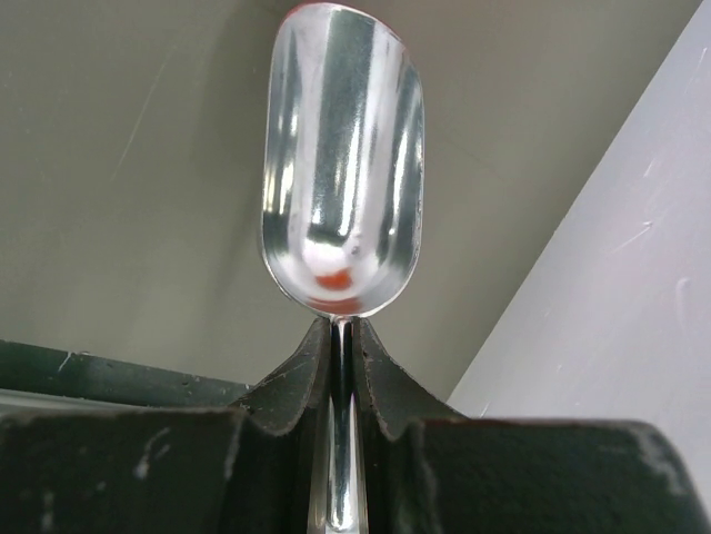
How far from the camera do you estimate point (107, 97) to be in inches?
6.79

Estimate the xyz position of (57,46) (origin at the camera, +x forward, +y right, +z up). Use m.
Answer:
(0.160, -0.111, 0.083)

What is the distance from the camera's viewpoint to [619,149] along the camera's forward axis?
316mm

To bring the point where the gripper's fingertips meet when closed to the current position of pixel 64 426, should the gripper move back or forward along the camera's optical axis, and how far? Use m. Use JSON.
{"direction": "back", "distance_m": 0.116}

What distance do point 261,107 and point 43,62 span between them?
0.271ft

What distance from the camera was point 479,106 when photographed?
24.9 centimetres

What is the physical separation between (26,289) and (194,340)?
0.08 m

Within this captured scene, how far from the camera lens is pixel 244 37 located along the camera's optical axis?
0.18 meters

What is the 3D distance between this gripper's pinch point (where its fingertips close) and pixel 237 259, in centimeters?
9.9

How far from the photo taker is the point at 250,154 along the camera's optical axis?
206mm

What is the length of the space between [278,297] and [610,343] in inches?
9.11

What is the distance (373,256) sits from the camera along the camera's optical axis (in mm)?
143

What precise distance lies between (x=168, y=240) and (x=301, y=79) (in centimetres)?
11.1

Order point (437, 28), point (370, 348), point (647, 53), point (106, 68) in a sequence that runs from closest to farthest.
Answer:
1. point (370, 348)
2. point (106, 68)
3. point (437, 28)
4. point (647, 53)

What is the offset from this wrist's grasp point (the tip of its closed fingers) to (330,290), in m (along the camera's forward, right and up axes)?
(-0.009, -0.004, 0.014)

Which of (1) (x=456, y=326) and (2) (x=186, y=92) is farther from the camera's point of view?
(1) (x=456, y=326)

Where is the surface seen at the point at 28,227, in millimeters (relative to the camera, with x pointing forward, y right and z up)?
(179, -136, 18)

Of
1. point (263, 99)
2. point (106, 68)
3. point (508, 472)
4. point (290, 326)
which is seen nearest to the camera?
point (508, 472)

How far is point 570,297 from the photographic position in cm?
33.3

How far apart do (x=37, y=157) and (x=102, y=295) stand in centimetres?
6.6

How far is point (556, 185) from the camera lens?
30.3 centimetres

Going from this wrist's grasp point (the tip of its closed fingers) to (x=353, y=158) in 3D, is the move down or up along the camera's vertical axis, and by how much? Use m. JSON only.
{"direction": "up", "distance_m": 0.056}

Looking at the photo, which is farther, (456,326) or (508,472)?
(456,326)

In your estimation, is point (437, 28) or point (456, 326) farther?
point (456, 326)

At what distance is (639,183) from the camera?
317mm

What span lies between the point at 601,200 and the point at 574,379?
0.14m

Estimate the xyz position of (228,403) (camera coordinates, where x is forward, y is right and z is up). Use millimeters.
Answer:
(265, -78, -81)
